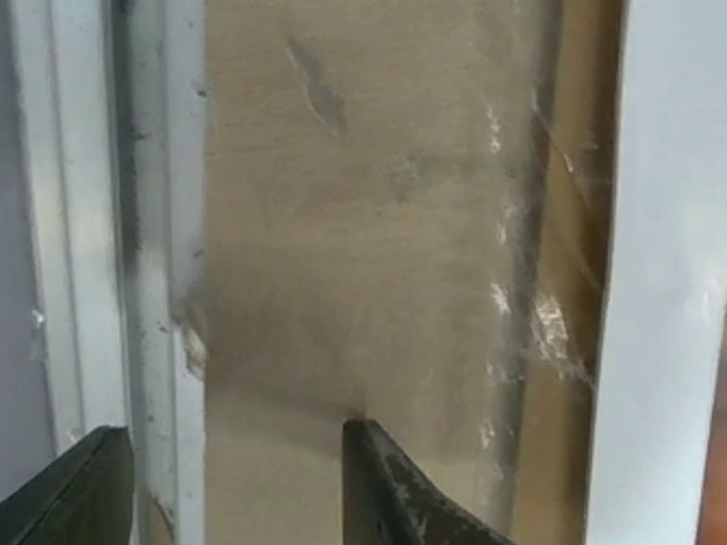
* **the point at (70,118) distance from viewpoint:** 14.2 centimetres
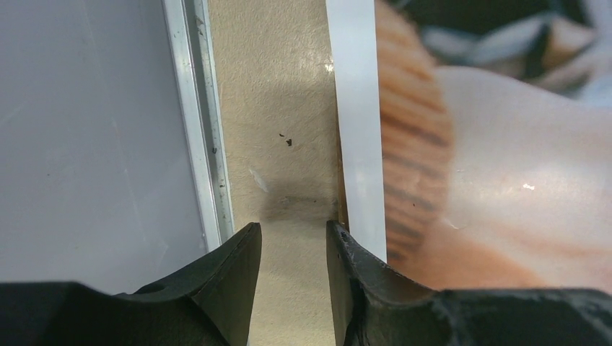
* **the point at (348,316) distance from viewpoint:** 7.6 centimetres
